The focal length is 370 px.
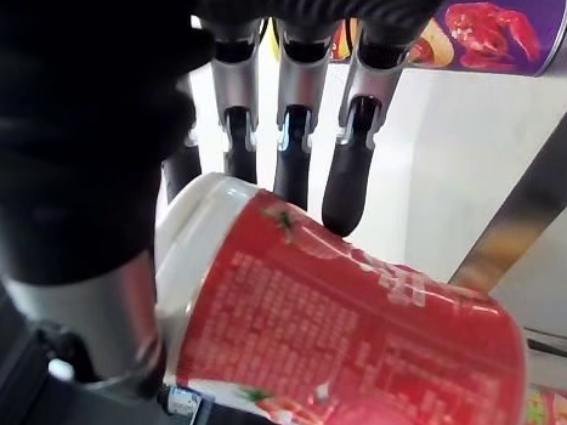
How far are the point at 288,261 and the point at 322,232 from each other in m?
0.017

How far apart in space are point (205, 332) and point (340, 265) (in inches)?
1.56

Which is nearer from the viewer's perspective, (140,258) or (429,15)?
(140,258)

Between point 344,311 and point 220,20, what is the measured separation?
85 millimetres

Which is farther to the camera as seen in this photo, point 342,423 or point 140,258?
point 342,423

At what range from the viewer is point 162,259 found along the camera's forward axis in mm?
94

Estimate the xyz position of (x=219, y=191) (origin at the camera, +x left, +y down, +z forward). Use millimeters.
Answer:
(18, -6, 103)

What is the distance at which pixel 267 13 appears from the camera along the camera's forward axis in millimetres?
83

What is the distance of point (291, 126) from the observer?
0.146m

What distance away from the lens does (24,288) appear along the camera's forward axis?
0.057 m

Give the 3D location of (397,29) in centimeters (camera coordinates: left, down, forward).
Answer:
(-3.0, -4.8, 9.8)

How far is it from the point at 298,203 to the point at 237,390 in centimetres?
8.4

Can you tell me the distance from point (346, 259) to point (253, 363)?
3.7 centimetres

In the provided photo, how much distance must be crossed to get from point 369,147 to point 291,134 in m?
0.031

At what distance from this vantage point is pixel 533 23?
251 mm

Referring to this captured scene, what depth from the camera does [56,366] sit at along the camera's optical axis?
2.71 inches

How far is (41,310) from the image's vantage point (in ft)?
0.197

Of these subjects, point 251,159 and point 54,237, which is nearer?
point 54,237

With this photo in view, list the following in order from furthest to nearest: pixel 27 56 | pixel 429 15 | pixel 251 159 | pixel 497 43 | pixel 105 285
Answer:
pixel 497 43 → pixel 251 159 → pixel 429 15 → pixel 105 285 → pixel 27 56

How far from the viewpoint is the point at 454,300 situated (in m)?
0.107

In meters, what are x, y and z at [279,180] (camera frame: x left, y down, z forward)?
(0.002, -0.014, 0.155)

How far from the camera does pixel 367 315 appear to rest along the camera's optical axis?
0.097 meters

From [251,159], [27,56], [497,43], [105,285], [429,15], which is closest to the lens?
[27,56]
